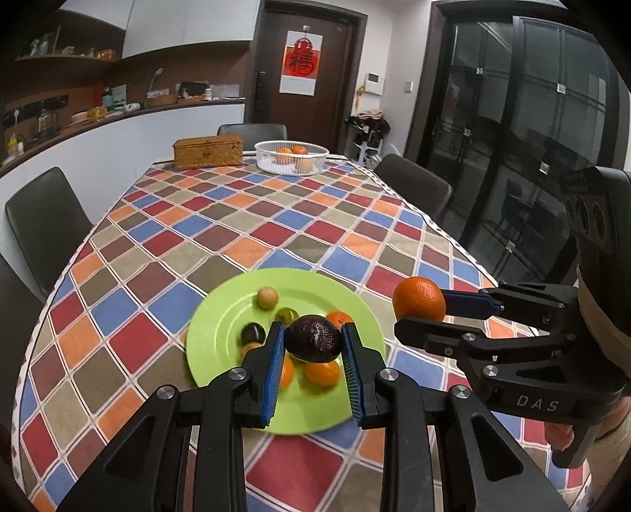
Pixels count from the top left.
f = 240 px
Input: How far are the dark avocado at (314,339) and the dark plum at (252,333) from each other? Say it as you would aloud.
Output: fifteen centimetres
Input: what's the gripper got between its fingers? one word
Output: Avocado
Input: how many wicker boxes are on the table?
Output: There is one wicker box on the table.
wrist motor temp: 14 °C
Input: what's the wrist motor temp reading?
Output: 14 °C
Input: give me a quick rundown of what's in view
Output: A black gripper is over a green plate of fruit on a table with a colorful checkered cloth, with chairs, a counter and doors in the background.
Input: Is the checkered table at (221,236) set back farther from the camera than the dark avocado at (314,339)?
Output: yes
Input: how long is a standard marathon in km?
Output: A standard marathon is about 42.2 km long.
